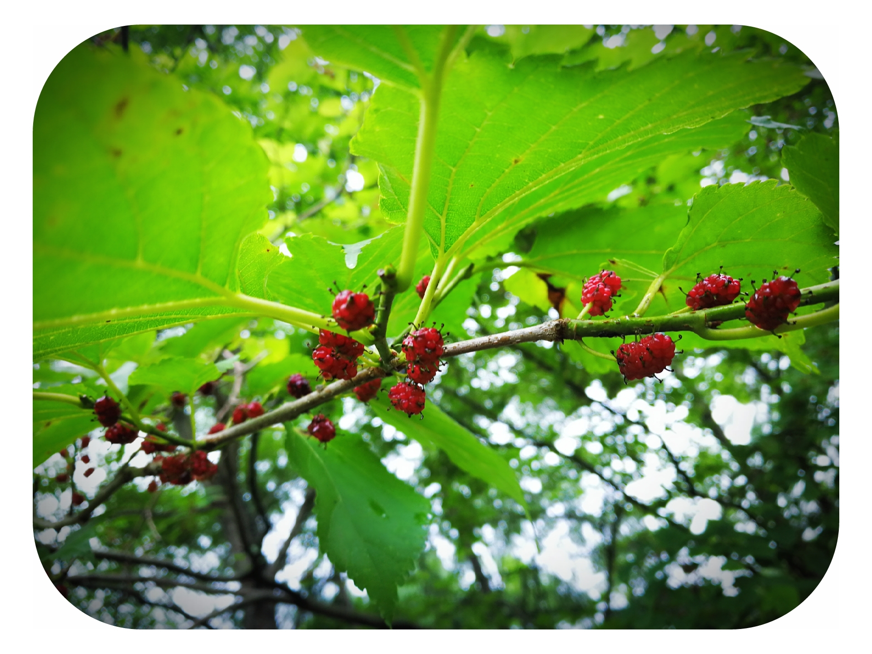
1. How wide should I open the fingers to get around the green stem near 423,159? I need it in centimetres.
0.4 cm
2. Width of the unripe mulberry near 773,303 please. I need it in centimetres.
1.4 cm
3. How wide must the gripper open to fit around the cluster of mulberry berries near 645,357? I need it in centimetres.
1.1 cm
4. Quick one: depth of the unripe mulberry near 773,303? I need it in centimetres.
14.0 cm
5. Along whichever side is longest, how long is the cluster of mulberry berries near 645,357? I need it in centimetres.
1.7 cm
